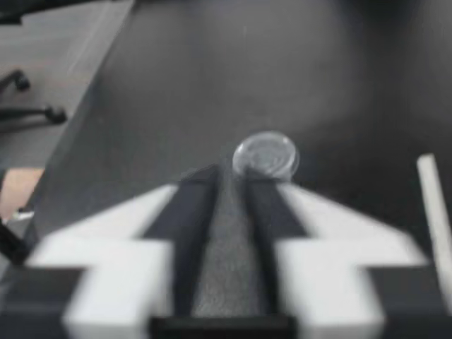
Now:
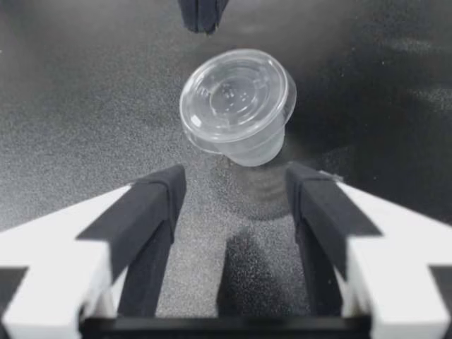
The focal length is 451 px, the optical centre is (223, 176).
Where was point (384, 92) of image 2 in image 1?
[348, 167]
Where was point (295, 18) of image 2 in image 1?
[301, 122]
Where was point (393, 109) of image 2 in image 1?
[352, 176]
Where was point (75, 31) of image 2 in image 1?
[159, 116]
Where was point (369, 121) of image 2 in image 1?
[338, 181]
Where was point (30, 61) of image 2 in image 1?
[127, 131]
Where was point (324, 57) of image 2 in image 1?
[316, 145]
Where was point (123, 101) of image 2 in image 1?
[191, 160]
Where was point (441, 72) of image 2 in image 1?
[380, 159]
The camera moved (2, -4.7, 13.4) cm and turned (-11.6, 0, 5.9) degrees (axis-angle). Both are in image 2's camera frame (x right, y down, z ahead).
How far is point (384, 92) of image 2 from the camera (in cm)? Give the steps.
Match in image 1: (348, 167)
Lens distortion: small
With the camera's turn undone = (348, 167) rotated by (11.6, 0, -5.9) degrees = (345, 61)
Shift in x = 345 − 384 = -39 px
Pixels from centre = 345 − 223 = 122 px
Depth = (focal length × move right − pixels from centre × move ahead) / shift = (451 × 2 − 122 × 13.4) / (-39) = (902 − 1634.8) / (-39) = -732.8 / (-39) = 18.8 cm
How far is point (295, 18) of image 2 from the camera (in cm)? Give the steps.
Match in image 1: (301, 122)
Lens distortion: small
With the camera's turn undone = (301, 122) rotated by (11.6, 0, -5.9) degrees = (294, 18)
Shift in x = 294 − 295 = -1 px, too small to triangulate
Estimated depth ≈ 22.4 cm
